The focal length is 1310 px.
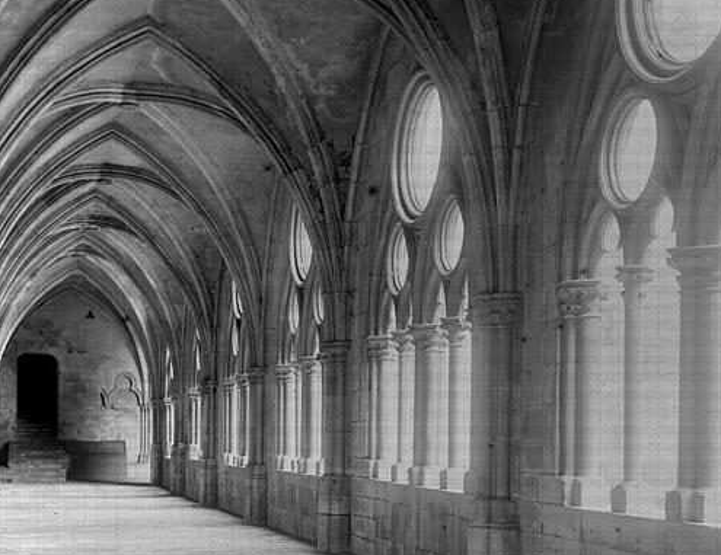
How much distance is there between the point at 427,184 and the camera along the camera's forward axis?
15.6 m

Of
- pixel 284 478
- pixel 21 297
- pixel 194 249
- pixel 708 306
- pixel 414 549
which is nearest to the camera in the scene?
pixel 708 306

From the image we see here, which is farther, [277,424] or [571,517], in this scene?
[277,424]

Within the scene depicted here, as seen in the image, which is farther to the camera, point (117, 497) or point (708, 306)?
point (117, 497)

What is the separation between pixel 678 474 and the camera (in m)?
9.03

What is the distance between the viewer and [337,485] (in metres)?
17.5

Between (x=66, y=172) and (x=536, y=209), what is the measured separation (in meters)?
16.1

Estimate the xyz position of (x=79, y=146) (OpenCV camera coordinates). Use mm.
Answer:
(-5051, -2356, 23397)

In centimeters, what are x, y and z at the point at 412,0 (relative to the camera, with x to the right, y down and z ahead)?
(51, -268, 1269)

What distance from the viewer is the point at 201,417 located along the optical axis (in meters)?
30.5

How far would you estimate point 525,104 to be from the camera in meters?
11.7

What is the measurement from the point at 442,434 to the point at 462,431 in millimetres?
888

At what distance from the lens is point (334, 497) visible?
57.4ft

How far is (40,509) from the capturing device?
2789cm

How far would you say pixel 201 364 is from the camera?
30396 millimetres

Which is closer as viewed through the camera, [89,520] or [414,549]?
[414,549]

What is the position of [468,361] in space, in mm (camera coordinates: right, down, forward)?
(1154, 905, 14023)

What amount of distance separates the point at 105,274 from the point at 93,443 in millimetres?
9612

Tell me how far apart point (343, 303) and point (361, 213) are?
4.12 feet

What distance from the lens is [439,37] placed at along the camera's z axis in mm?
12550

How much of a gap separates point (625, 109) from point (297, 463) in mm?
12141

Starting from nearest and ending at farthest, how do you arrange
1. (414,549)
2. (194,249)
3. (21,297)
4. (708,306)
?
(708,306) → (414,549) → (194,249) → (21,297)

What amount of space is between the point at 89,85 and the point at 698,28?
1277 cm
